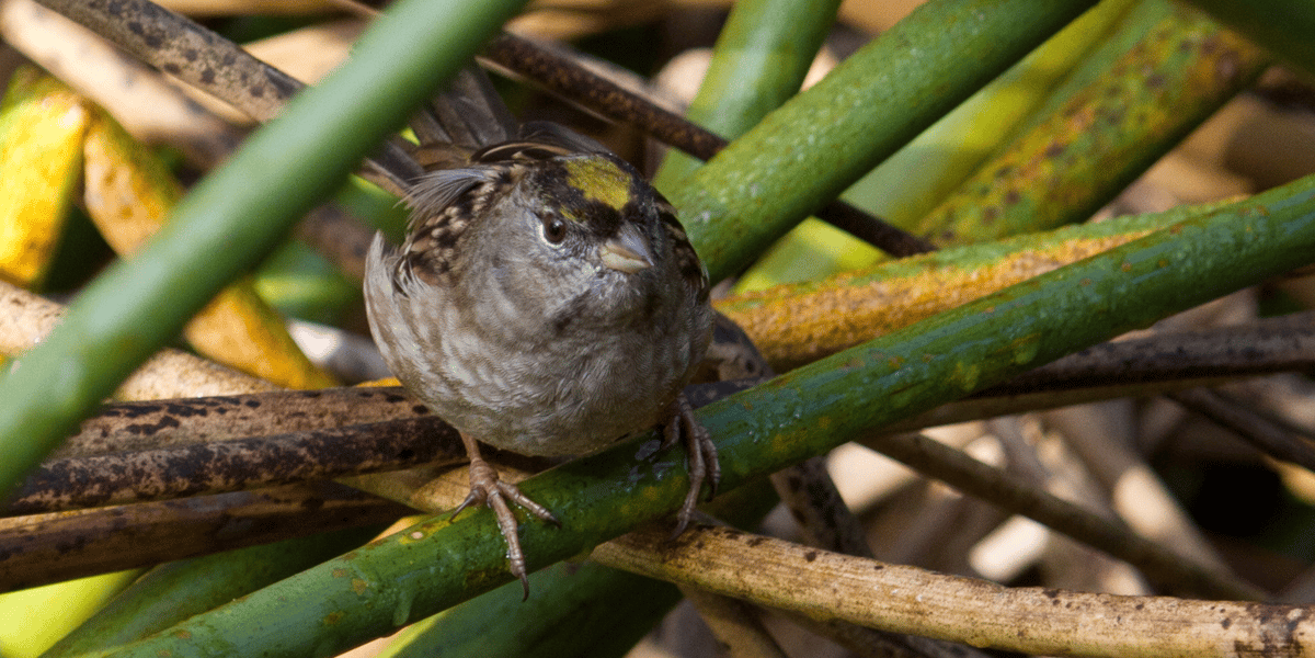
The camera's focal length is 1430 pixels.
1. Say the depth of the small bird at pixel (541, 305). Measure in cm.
The depth is 26.0 cm.
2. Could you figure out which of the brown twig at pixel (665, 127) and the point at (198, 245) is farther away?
That's the brown twig at pixel (665, 127).
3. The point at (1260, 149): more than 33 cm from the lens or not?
yes
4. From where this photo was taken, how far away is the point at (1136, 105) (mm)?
401 mm, roughly.
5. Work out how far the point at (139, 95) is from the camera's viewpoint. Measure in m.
The depth is 0.457 m.
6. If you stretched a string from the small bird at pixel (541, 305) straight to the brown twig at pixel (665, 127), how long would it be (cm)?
Looks like 11.7 cm.
